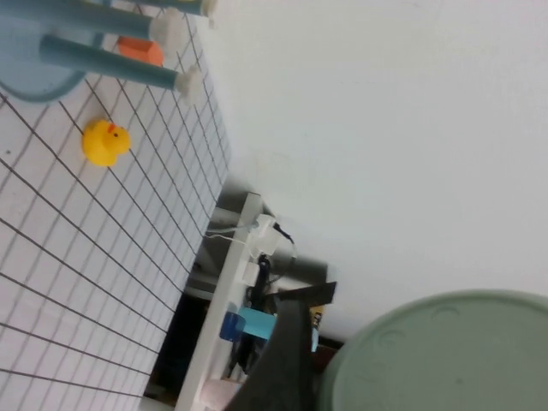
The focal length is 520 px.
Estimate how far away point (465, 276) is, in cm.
119.9
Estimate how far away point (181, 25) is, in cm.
34.6
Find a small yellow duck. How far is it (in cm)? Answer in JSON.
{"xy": [105, 140], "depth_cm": 50.9}
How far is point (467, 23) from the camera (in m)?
0.584
